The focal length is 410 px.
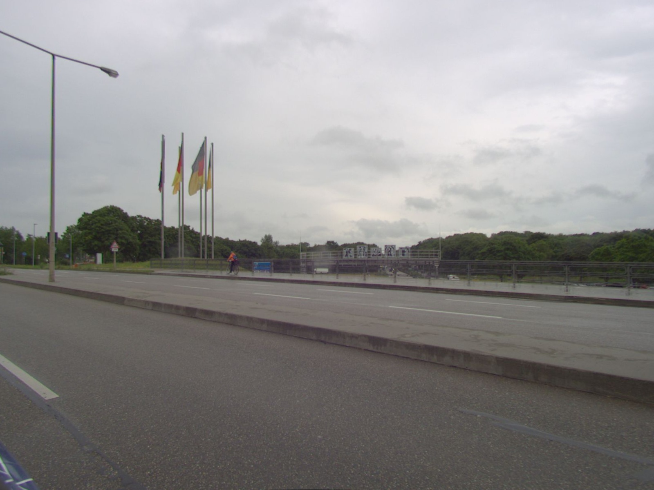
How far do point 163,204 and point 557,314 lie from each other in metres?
59.9

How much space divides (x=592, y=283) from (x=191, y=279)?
2544 centimetres

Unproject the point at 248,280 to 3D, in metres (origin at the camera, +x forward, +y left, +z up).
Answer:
(26.58, 5.15, -2.28)

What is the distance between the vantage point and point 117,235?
78673 millimetres

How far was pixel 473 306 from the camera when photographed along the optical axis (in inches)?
482

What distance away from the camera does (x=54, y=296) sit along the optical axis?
14255 mm

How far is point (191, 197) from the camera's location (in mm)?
68248

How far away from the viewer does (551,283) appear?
1916cm

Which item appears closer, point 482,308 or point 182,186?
point 482,308

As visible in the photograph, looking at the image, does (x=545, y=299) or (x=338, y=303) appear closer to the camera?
(x=338, y=303)

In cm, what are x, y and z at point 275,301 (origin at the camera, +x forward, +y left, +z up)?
(1271, 162, -172)

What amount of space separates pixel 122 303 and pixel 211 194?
57.4 meters

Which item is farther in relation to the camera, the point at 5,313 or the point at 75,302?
the point at 75,302

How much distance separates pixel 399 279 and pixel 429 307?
1245 centimetres

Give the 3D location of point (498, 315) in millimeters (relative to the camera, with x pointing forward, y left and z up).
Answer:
(10345, -4284, -1704)

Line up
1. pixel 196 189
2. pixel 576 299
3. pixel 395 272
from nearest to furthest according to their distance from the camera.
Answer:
pixel 576 299 < pixel 395 272 < pixel 196 189

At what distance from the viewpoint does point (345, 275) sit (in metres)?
27.0

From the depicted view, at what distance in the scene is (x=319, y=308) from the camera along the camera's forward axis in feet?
35.0

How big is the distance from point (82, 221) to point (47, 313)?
262 feet

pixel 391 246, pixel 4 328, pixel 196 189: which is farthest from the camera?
pixel 196 189

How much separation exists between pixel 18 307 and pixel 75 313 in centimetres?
261

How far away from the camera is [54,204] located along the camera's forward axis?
17.8 meters

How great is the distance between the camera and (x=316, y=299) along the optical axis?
1382cm
